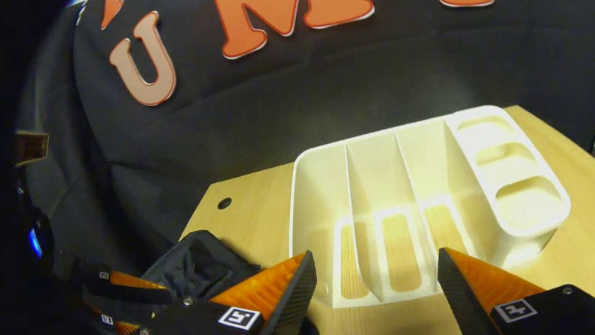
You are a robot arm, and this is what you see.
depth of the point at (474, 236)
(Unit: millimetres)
Estimated at 258 millimetres.

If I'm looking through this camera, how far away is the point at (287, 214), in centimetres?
Its depth is about 53.6 centimetres.

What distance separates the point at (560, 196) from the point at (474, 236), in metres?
approx 0.161 metres

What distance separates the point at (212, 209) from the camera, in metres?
It's about 0.718 metres away.

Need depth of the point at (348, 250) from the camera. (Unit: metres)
The camera is 0.386 metres from the point at (348, 250).

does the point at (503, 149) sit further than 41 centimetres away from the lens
no

